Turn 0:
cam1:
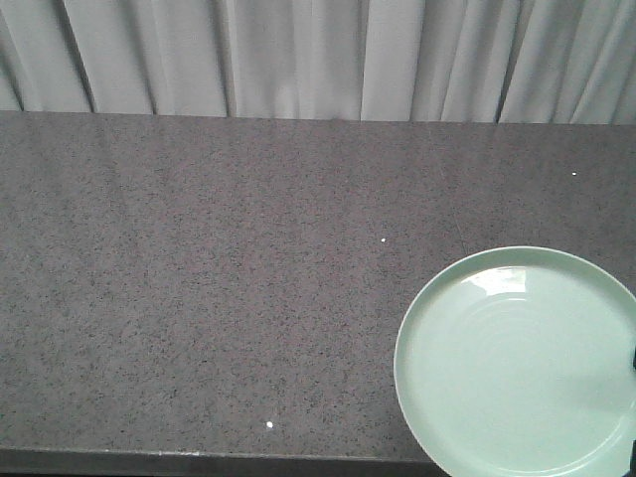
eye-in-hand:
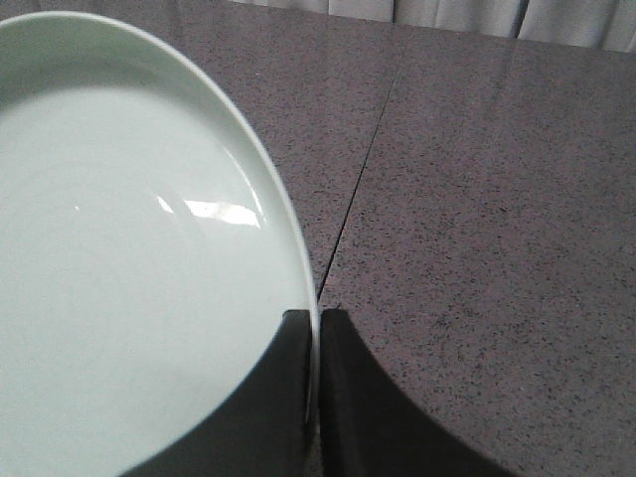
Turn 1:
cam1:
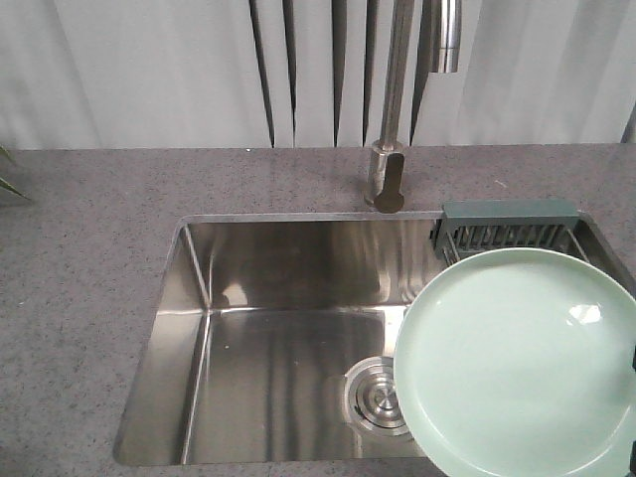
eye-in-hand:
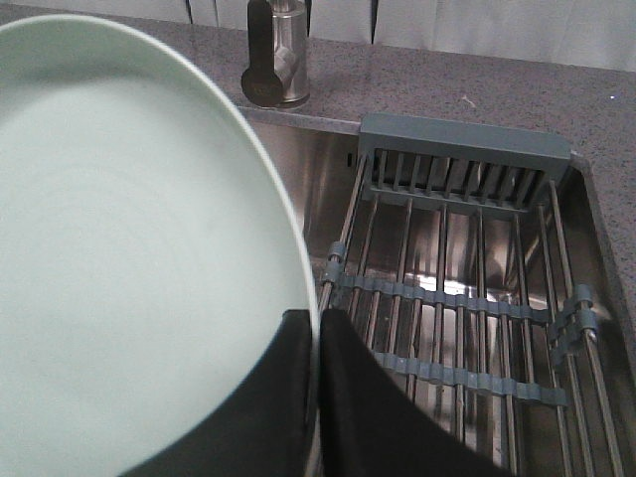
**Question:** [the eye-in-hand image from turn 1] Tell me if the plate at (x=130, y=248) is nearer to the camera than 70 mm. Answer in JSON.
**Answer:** {"result": false}

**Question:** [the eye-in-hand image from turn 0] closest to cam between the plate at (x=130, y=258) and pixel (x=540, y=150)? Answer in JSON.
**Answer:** {"result": "plate at (x=130, y=258)"}

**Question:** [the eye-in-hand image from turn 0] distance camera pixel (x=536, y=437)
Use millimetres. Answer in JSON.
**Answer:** {"result_mm": 278}

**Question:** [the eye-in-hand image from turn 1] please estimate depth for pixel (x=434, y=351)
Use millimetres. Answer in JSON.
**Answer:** {"result_mm": 388}

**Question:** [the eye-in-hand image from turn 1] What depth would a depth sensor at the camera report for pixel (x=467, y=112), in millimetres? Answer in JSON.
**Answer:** {"result_mm": 498}

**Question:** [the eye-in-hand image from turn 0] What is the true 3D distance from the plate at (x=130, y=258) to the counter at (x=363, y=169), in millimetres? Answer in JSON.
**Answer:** {"result_mm": 327}

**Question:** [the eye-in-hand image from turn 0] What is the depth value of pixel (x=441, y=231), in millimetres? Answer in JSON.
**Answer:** {"result_mm": 396}

